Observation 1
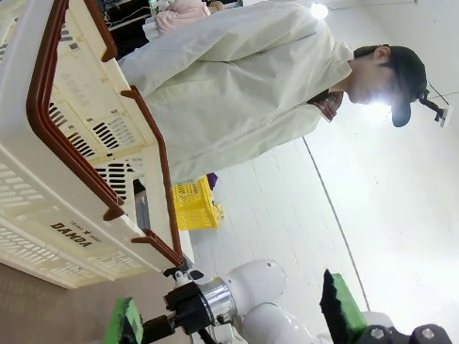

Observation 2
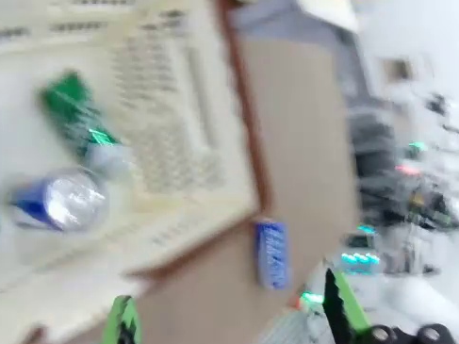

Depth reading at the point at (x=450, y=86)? 130 inches
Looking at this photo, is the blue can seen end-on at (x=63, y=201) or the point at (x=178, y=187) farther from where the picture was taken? the point at (x=178, y=187)
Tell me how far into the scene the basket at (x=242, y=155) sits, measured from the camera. 12 inches
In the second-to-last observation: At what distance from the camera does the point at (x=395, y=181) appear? 188 inches
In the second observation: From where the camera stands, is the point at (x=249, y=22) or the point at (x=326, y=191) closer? the point at (x=326, y=191)
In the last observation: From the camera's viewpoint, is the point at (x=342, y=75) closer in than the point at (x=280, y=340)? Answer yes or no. no
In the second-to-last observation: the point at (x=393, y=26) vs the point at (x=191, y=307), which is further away the point at (x=393, y=26)
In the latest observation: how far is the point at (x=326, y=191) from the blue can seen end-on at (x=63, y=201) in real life 30 inches
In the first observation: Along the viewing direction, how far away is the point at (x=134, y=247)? 16 inches
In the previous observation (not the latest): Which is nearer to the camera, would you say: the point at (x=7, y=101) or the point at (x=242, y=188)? the point at (x=7, y=101)
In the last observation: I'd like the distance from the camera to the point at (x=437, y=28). 127 inches
